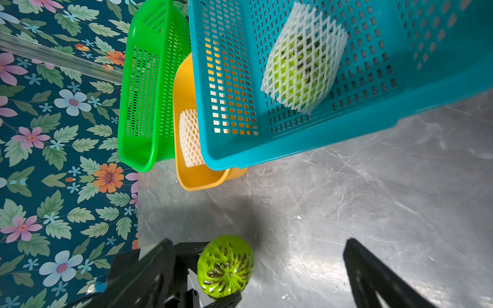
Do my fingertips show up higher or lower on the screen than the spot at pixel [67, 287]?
The fingertips are higher in the frame.
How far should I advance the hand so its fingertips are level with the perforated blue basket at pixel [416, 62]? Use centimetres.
Roughly 12.3 cm.
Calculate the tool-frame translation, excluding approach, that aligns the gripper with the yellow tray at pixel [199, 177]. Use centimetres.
You'd move 11.4 cm to the left and 11.6 cm down.
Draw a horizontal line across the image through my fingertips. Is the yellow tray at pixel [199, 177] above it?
Yes.
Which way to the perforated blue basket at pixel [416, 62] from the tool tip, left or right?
Right for the perforated blue basket at pixel [416, 62].
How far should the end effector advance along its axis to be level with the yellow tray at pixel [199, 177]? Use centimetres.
Estimated 22.7 cm.
